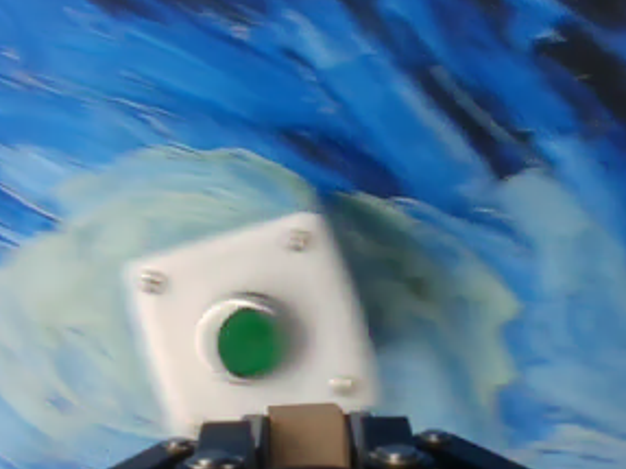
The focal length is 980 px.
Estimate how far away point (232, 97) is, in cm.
39.2
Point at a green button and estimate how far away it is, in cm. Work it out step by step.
Pixel: (247, 332)
Edges: (225, 319), (273, 367)
Apparent size = sqrt((273 - 225)**2 + (367 - 319)**2) = 68 px
Physical size ~ 2.1 cm
Depth = focal length * physical size / apparent size = 980 * 2.1 / 68 = 30.3 cm
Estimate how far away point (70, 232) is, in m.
0.397
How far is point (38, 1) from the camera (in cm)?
39.5
